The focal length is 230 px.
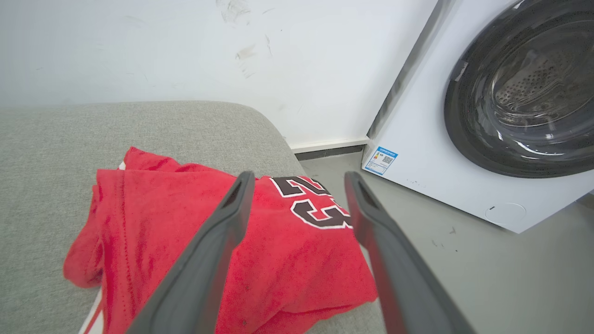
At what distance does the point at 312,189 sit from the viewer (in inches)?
9.51

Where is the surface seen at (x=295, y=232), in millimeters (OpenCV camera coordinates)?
(0, 52, 173)

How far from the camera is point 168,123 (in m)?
0.30

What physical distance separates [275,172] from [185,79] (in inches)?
13.89

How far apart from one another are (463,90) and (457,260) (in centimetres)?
54.5

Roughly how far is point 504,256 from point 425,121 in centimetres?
62.4

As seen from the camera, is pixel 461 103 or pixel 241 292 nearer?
pixel 241 292

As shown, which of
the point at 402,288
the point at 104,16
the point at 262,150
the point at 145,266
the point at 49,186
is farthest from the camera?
the point at 104,16

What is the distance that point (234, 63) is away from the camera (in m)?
0.50

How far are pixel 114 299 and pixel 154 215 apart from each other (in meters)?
0.05

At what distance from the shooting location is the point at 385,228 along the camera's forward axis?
0.242 ft

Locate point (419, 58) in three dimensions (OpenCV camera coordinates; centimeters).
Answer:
(34.8, -29.8, 62.5)

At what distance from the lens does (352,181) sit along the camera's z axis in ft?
0.31

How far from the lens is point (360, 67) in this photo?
651 millimetres

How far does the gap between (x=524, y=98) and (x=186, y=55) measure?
83.1 centimetres

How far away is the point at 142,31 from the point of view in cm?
39.9

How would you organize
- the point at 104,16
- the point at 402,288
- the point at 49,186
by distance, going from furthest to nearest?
the point at 104,16 > the point at 49,186 > the point at 402,288

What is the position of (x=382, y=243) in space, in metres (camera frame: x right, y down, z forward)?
(0.027, 0.025, 0.070)

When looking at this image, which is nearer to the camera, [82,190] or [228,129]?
[82,190]

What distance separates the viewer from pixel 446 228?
2.759 ft

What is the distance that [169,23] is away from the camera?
0.41 metres

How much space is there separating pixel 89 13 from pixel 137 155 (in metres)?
0.36

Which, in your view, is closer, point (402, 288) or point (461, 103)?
point (402, 288)
